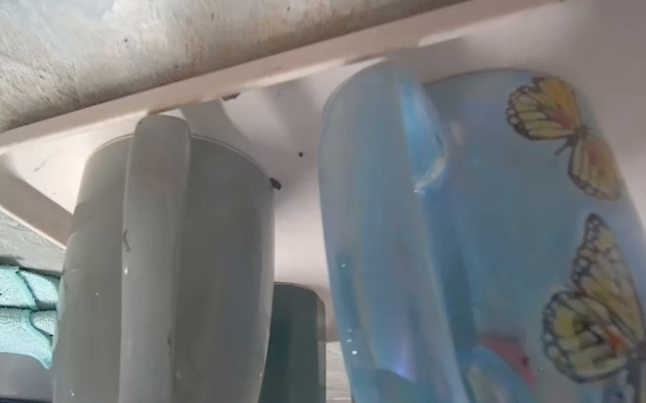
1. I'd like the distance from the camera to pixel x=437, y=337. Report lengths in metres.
0.086 m
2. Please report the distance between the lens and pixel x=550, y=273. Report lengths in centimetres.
10.5 cm
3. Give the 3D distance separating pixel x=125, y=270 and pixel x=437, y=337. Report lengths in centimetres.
7.4 cm
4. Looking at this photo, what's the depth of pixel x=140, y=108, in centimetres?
12.2 cm
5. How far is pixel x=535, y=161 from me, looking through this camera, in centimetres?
11.7 cm
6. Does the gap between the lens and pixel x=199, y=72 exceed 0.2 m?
No
